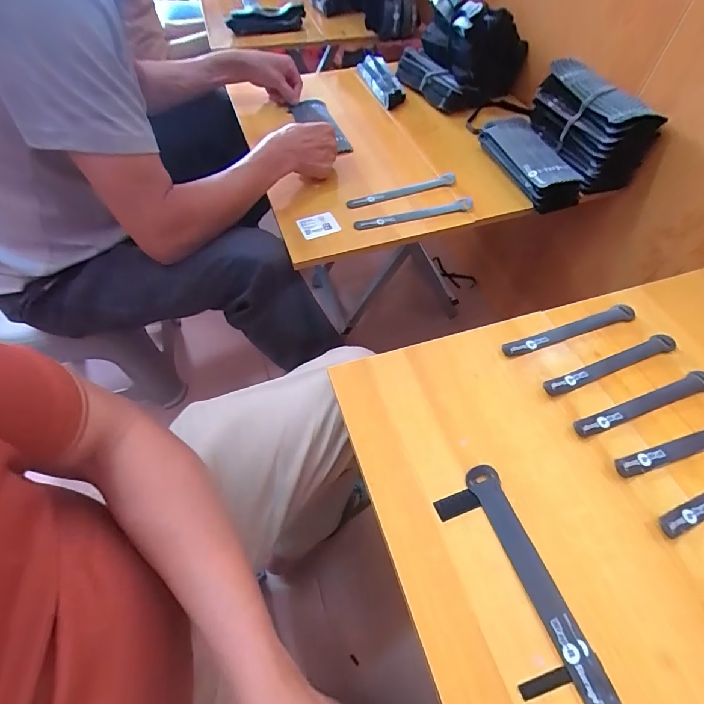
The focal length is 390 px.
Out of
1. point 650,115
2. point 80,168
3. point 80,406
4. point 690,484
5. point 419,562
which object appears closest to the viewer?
point 80,406

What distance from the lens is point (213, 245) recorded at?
0.57m

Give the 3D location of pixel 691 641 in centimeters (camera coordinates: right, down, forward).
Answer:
(28.1, 23.9, 32.6)

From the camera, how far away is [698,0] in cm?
51.9

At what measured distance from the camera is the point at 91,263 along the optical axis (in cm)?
61.3

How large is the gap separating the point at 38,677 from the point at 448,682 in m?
0.28

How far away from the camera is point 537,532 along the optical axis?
373 mm

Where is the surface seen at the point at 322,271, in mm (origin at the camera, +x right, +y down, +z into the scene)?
(-89, -240, 1173)

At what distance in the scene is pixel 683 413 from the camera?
17.50 inches

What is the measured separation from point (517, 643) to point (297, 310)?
49.5cm

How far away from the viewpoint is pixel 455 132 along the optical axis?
81.8cm

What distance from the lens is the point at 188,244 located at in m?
0.57

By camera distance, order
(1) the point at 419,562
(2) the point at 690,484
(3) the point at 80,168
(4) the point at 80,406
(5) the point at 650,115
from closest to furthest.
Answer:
1. (4) the point at 80,406
2. (1) the point at 419,562
3. (2) the point at 690,484
4. (3) the point at 80,168
5. (5) the point at 650,115

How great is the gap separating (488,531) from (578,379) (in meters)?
0.22

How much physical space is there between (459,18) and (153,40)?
0.87 m

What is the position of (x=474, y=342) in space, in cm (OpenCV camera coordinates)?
(15.3, -1.2, 49.1)

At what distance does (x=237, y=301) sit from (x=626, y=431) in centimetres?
53.6

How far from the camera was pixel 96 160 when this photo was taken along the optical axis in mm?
455

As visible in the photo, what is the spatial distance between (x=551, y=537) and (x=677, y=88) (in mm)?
650

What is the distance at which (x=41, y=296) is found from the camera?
0.60m

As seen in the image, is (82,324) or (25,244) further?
(82,324)

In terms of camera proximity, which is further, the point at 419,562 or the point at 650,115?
the point at 650,115

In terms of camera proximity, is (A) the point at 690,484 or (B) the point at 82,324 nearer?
(A) the point at 690,484
